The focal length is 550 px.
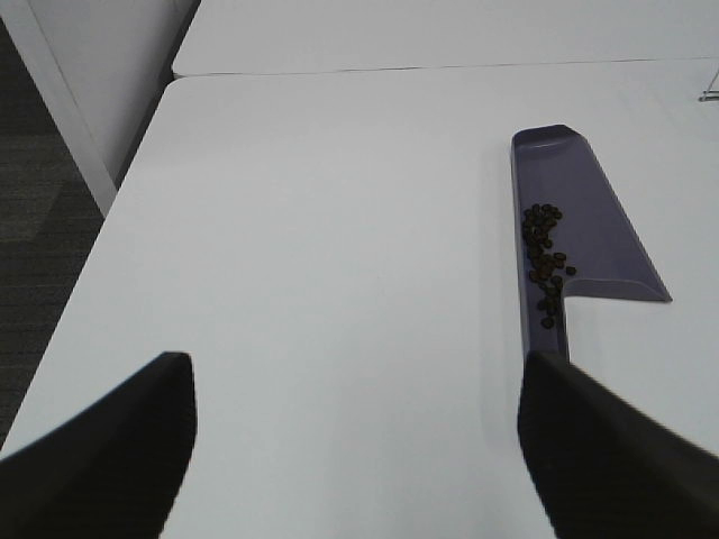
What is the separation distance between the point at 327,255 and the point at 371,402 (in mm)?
146

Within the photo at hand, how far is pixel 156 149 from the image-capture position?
23.88 inches

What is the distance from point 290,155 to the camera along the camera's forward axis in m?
0.590

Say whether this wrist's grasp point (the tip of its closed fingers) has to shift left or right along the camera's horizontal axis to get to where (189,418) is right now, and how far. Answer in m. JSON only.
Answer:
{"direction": "left", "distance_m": 0.035}

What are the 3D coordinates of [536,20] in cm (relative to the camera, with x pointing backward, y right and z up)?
(-75.2, 24.1, 30.2)

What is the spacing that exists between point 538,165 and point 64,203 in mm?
1534

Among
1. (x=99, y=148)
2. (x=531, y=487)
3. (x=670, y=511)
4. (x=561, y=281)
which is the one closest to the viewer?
(x=670, y=511)

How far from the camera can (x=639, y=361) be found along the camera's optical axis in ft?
1.363

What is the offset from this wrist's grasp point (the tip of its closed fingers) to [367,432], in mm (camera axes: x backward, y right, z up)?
(-267, 7, -99)

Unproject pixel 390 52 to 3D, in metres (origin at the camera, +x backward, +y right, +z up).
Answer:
(-0.718, 0.042, 0.249)

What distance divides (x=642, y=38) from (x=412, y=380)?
22.34 inches

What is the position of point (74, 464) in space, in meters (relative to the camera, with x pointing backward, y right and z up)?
(-0.075, -0.038, -0.029)

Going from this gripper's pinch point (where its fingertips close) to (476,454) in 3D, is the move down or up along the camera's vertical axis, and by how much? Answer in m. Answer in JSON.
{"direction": "down", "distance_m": 0.109}

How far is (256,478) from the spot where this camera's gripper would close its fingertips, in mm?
286

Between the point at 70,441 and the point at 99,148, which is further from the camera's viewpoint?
the point at 99,148

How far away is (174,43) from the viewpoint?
2.735 feet

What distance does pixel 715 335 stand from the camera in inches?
16.86

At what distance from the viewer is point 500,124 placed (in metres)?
0.609

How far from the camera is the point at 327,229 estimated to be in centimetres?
51.8

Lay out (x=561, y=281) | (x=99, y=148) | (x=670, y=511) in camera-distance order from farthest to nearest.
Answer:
(x=99, y=148)
(x=561, y=281)
(x=670, y=511)

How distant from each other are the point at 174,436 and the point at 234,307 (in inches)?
14.30

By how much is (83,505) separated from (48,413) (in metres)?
0.395

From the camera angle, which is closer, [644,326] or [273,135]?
[644,326]

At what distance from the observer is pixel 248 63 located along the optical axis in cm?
71.6

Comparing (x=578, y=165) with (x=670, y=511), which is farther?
(x=578, y=165)

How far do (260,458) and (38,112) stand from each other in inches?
79.64

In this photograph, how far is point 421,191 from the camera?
0.546 m
